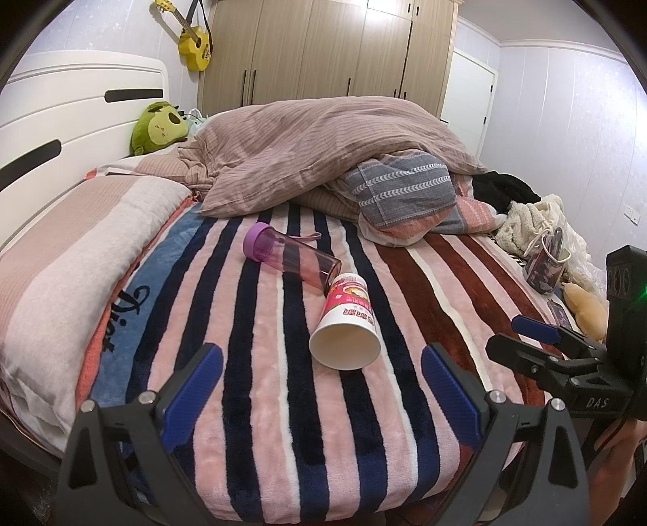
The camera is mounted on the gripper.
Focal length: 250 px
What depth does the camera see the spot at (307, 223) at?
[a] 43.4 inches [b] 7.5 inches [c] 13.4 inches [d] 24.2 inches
[d] 24.2 inches
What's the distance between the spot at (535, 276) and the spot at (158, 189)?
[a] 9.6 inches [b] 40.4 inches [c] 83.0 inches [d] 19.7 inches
[b] 40.4 inches
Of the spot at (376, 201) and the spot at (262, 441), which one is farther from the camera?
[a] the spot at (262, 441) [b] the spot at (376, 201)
[b] the spot at (376, 201)
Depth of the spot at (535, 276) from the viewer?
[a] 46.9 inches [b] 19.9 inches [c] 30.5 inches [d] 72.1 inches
[b] 19.9 inches
